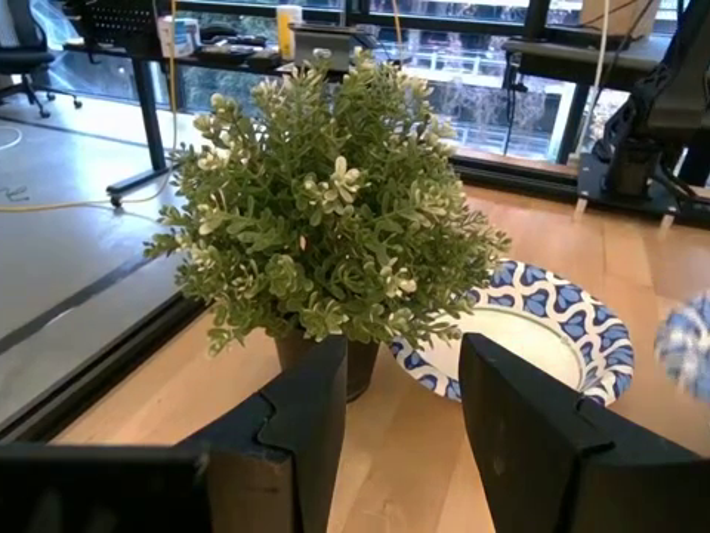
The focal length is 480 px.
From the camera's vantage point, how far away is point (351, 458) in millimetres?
295

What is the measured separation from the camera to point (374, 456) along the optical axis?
0.297m

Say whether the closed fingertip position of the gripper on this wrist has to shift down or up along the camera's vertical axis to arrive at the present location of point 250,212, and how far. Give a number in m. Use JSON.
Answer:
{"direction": "up", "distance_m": 0.045}

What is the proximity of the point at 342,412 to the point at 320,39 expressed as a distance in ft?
6.746

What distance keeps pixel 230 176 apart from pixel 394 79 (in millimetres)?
101

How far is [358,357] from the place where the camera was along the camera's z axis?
0.314 metres

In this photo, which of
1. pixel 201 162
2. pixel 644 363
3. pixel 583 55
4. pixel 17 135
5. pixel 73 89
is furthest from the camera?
pixel 73 89

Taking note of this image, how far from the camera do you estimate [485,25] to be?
281.9cm

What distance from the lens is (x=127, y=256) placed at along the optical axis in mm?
2070

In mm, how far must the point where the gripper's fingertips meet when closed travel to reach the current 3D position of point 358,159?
158

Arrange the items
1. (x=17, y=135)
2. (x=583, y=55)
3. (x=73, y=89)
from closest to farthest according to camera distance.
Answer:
(x=583, y=55) → (x=17, y=135) → (x=73, y=89)

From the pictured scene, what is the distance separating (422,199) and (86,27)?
8.394 ft

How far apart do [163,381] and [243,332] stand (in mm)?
142

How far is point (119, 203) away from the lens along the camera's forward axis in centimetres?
249.3

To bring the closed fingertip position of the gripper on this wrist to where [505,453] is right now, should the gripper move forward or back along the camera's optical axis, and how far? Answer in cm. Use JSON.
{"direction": "back", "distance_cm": 3.1}

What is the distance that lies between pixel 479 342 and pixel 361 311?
12.9 centimetres

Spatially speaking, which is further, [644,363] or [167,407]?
[644,363]

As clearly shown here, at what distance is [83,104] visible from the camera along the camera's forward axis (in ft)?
13.158

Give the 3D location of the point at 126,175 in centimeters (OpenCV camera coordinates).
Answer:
(-132.4, -52.7, 278.9)

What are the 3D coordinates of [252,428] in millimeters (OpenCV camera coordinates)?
(-14, 22, 64)

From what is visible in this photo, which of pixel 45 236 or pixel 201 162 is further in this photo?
pixel 45 236

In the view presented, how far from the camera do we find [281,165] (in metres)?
0.237

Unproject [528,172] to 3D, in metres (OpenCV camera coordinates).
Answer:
(0.262, -0.141, 0.716)

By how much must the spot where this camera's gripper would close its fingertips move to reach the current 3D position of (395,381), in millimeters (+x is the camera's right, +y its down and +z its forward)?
(18, 65, 245)

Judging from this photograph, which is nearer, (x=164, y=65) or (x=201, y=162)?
(x=201, y=162)

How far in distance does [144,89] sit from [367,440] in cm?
283.2

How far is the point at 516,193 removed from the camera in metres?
0.687
